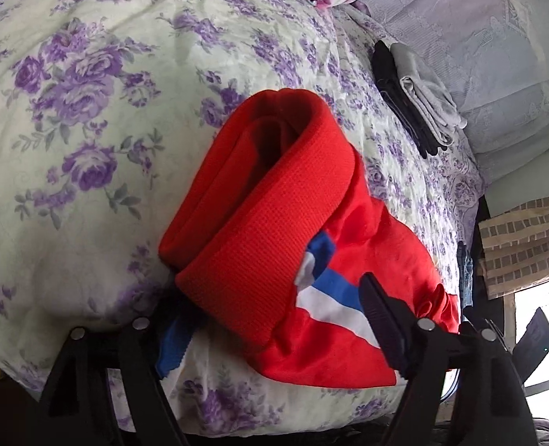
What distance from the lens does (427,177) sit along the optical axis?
50.5 cm

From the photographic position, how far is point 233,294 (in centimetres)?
7.1

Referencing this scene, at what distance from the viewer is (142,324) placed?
0.07m

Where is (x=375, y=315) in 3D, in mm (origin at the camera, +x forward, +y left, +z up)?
(88, -41, -39)

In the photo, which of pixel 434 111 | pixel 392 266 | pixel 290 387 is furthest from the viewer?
pixel 434 111

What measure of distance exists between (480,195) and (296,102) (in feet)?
3.84

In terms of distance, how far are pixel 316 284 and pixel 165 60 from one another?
0.15 metres

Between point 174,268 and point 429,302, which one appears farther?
point 429,302

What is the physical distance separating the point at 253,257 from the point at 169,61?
110mm

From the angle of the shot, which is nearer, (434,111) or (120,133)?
(120,133)

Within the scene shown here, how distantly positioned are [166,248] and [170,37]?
122 millimetres

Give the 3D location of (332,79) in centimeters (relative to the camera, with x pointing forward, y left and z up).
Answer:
(25.3, -7.1, 17.9)

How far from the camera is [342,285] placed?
0.491 feet

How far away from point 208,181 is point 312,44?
0.26 m

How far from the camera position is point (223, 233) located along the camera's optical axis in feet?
0.23

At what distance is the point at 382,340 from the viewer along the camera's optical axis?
0.258ft

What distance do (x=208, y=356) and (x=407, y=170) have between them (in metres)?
0.40

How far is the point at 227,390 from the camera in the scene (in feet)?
0.31

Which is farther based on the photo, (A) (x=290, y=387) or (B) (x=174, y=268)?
(A) (x=290, y=387)

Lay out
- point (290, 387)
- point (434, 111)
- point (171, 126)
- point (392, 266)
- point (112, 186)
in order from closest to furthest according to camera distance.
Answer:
point (112, 186)
point (171, 126)
point (290, 387)
point (392, 266)
point (434, 111)

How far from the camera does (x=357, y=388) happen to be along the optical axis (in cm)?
13.1

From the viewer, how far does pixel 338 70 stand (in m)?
0.28

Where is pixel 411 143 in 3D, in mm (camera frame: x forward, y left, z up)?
(456, -309, 178)
